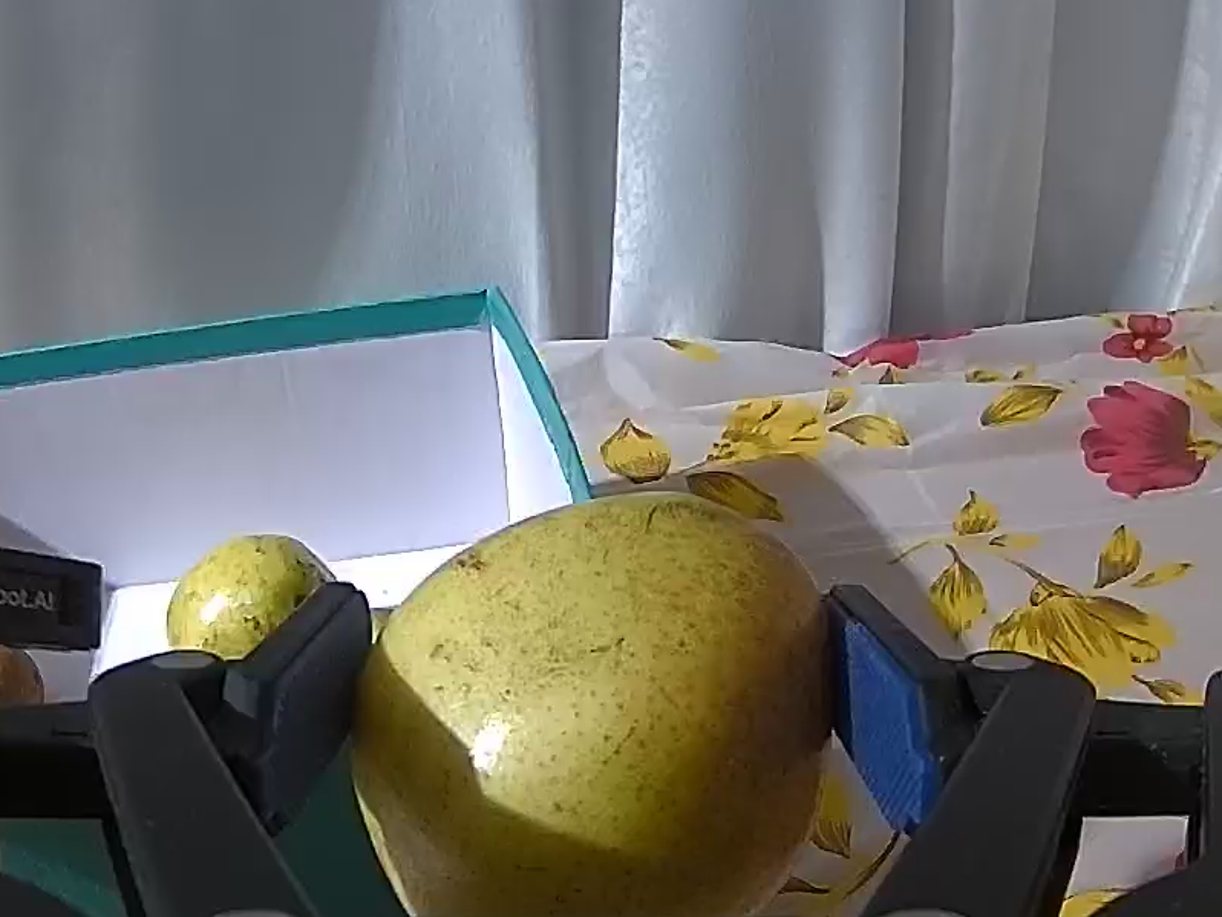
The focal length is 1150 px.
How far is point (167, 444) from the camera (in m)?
0.41
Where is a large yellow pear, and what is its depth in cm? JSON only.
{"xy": [593, 709], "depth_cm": 10.8}
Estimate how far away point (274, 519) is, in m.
0.43
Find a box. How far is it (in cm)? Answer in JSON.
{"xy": [372, 434], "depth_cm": 42.7}
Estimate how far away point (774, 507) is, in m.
0.46
